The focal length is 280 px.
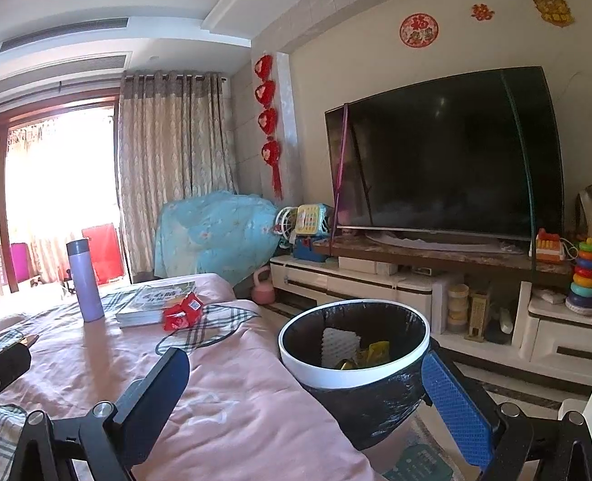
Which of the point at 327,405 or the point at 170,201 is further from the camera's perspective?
the point at 170,201

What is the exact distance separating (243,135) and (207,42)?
1.036 m

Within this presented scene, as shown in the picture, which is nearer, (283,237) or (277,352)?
(277,352)

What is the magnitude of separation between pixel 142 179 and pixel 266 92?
51.70 inches

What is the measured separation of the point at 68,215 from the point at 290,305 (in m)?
3.084

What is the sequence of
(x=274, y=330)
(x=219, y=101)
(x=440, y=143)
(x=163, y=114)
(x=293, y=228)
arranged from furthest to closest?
(x=219, y=101), (x=163, y=114), (x=293, y=228), (x=440, y=143), (x=274, y=330)

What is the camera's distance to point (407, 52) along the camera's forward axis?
1.192 m

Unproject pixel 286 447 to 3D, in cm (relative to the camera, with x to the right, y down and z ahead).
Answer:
(-0.9, 16.9, 18.4)

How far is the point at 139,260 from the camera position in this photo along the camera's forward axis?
2.237m

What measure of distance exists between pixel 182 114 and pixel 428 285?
2561 mm

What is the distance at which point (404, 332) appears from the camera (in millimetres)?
374

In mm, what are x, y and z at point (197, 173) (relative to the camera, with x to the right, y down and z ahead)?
(-952, -667, 2559)

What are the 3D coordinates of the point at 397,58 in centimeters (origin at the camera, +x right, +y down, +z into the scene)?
(54.7, -103.2, 124.4)

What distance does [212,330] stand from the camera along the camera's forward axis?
0.441m

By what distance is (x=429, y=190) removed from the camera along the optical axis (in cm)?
114.0

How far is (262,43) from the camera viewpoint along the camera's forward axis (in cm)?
199.7

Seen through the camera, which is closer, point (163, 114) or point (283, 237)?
point (283, 237)

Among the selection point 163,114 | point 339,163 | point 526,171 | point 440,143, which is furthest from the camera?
point 163,114

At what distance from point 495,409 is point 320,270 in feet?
4.720

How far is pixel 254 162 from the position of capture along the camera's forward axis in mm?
2518

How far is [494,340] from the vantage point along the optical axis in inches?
32.70

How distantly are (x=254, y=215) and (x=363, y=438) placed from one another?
177.8 cm

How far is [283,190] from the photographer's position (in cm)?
208.7
